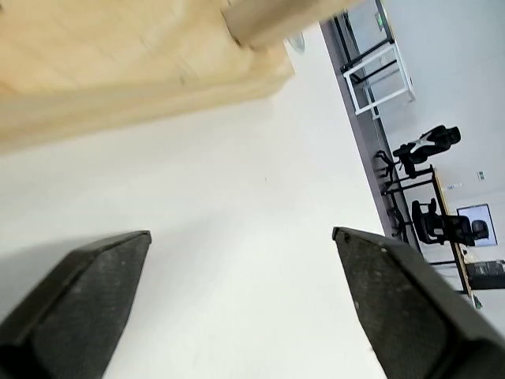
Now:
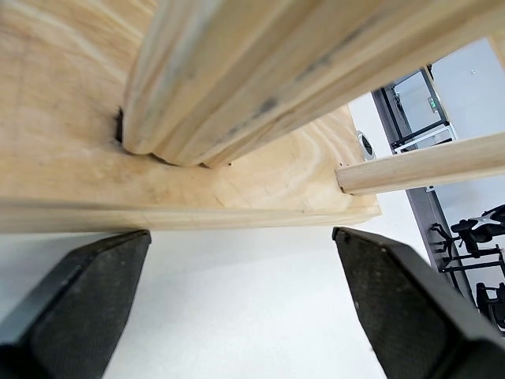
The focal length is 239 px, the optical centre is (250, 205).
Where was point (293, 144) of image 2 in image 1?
out of view
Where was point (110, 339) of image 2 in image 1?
on the gripper
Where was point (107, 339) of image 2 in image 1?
on the gripper
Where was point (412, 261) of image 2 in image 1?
on the gripper
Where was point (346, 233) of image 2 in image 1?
on the gripper
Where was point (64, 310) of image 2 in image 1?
on the gripper
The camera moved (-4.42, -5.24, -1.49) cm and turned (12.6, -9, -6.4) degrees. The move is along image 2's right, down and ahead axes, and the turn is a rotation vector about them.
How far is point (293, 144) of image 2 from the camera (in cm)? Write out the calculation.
In image 1: out of view, so can't triangulate
Depth ≈ 15.1 cm
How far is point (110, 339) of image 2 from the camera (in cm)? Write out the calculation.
In image 1: it moves with the camera, so can't triangulate
Depth ≈ 7.3 cm
